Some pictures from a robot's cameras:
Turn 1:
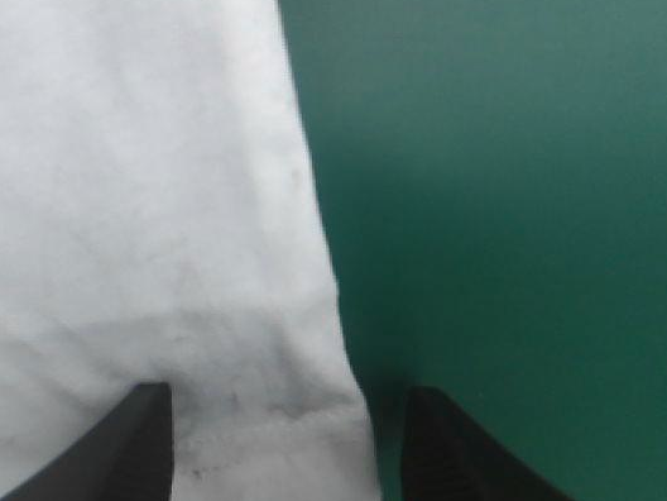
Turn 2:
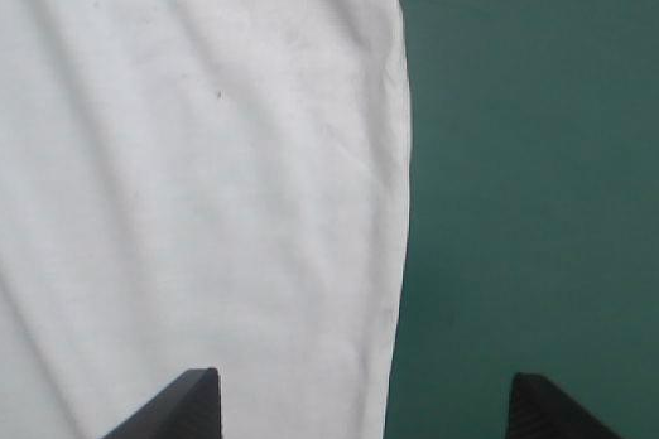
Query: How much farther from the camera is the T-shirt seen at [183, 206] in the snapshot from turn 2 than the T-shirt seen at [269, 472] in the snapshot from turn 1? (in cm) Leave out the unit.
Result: 14.3
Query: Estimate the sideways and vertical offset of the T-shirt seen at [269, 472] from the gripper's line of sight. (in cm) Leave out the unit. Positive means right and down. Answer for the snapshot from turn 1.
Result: (-0.3, +1.0)
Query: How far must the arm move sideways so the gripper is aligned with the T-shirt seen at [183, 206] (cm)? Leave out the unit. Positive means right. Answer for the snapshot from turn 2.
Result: -7.6
